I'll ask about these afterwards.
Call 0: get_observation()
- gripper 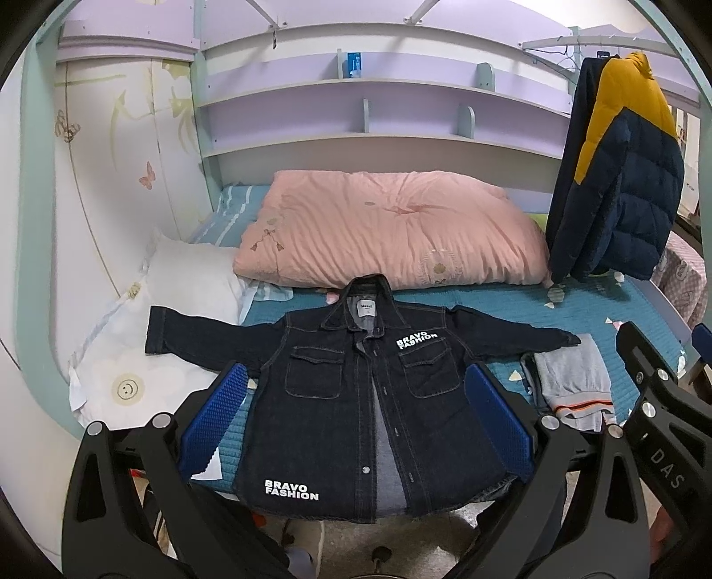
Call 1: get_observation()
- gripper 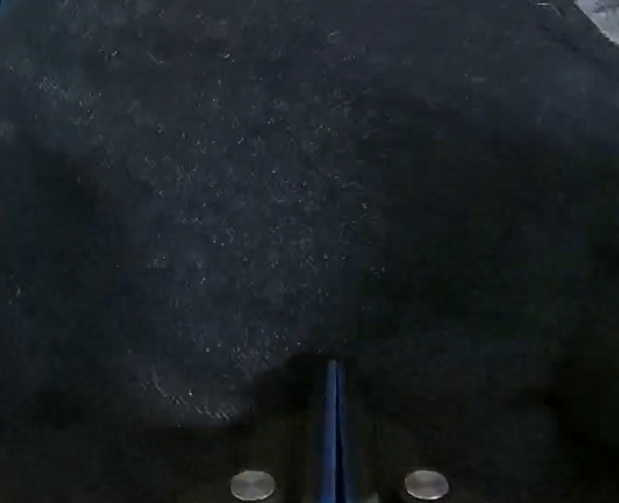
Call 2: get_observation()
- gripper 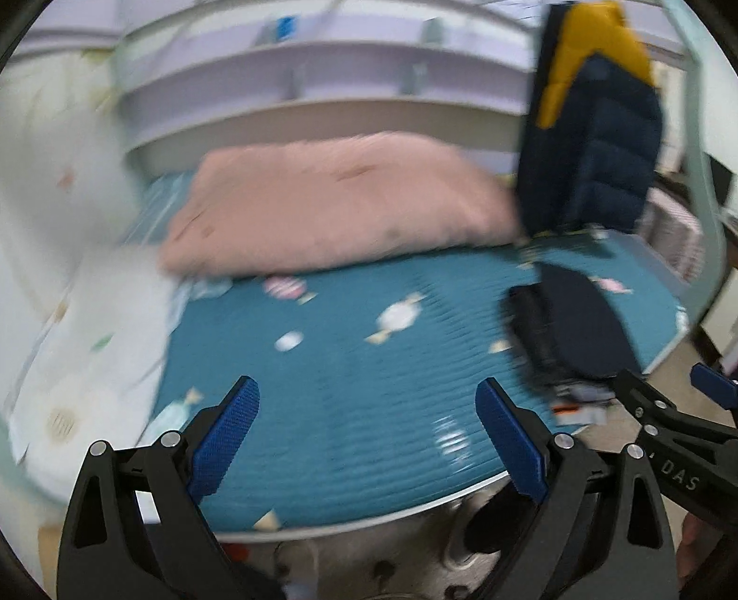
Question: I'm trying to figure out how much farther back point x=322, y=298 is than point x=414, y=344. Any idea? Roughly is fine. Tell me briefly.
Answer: My estimate is 11 centimeters.

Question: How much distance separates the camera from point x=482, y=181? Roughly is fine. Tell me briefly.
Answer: Maybe 71 centimeters.

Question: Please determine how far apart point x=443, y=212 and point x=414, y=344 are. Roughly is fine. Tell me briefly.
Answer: 34 centimeters

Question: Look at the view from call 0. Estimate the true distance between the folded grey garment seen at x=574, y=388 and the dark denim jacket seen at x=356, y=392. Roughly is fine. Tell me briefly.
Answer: Best guess: 51 centimeters.

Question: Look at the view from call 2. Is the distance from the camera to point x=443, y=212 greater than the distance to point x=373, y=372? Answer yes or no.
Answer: Yes

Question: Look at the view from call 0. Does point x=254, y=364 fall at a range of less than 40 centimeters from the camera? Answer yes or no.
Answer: No

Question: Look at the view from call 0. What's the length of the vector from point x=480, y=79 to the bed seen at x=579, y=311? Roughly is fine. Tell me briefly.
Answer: Estimated: 104 centimeters.

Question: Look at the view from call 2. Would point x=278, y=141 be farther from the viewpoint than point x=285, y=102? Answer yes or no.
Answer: Yes

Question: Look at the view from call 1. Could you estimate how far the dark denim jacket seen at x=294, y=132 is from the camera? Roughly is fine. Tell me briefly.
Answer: 13 centimeters.

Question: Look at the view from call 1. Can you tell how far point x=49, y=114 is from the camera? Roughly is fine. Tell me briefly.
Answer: Close to 12 centimeters.

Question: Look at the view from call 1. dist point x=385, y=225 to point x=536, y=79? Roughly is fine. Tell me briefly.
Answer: Approximately 7 centimeters.

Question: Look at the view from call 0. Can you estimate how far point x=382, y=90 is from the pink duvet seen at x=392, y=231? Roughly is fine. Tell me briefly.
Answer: I get 70 centimeters.

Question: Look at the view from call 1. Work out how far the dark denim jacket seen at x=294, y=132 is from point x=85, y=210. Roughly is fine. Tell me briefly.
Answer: Best guess: 5 centimeters.

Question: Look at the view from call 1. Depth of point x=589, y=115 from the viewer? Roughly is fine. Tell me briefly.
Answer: Looks like 15 centimeters.

